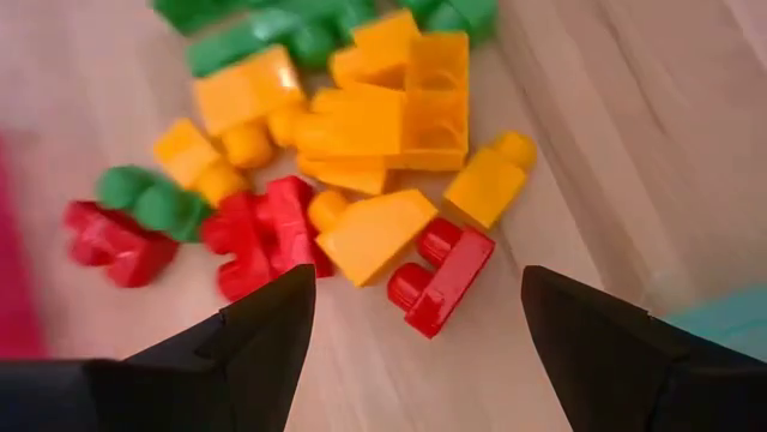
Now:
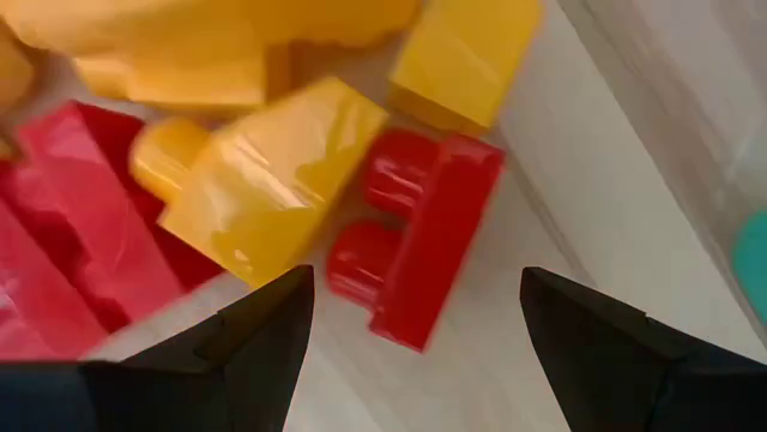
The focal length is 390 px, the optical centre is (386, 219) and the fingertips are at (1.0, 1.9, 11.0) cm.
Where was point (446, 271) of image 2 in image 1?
[451, 299]
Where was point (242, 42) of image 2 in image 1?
[376, 164]
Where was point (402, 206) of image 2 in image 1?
[436, 259]
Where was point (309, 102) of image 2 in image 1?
[401, 198]
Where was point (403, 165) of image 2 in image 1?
[441, 238]
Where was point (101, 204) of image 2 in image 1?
[291, 225]
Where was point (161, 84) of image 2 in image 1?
[334, 176]
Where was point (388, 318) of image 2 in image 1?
[416, 318]
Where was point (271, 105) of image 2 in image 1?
[383, 195]
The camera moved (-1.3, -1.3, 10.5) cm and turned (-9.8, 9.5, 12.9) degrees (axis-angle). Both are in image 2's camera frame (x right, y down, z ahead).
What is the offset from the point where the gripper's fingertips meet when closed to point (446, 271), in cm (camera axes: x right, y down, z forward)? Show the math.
Match in image 1: (451, 299)
Lens distortion: small
Corrected for the turn = (451, 299) rotated by (9.8, -9.5, -12.9) degrees = (394, 222)
Disparity in x = 394 - 446 = -52 px
Pixels from centre = 394 - 386 = 8 px
Depth = (focal length * move right - pixels from centre * move ahead) / disparity = (390 * (-1.3) - 8 * 10.5) / (-52) = (-507 - 84) / (-52) = -591 / (-52) = 11.4 cm
Right of the camera = (x - centre x) * depth / focal length = (446 - 386) * 11.4 / 390 = 1.8 cm
Down from the camera = (y - centre y) * depth / focal length = (271 - 219) * 11.4 / 390 = 1.5 cm
From the fingertips = (right, down, depth) - fingertips = (1.8, 1.5, 11.4) - (1.0, 1.9, 11.0) = (0.8, -0.4, 0.4) cm
Would closing now pinch that exact spot? maybe
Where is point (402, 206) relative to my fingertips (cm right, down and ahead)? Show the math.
Match in image 1: (436, 259)
Lens distortion: small
Corrected for the turn = (436, 259) rotated by (9.8, -9.5, -12.9) degrees = (372, 188)
Disparity in x = 372 - 402 = -30 px
Pixels from centre = 372 - 386 = -14 px
Depth = (focal length * move right - pixels from centre * move ahead) / disparity = (390 * (-1.3) - (-14) * 10.5) / (-30) = (-507 - (-147)) / (-30) = -360 / (-30) = 12.0 cm
Right of the camera = (x - centre x) * depth / focal length = (402 - 386) * 12.0 / 390 = 0.5 cm
Down from the camera = (y - centre y) * depth / focal length = (206 - 219) * 12.0 / 390 = -0.4 cm
From the fingertips = (right, down, depth) - fingertips = (0.5, -0.4, 12.0) - (1.0, 1.9, 11.0) = (-0.5, -2.3, 1.0) cm
Would closing now pinch that exact spot? no
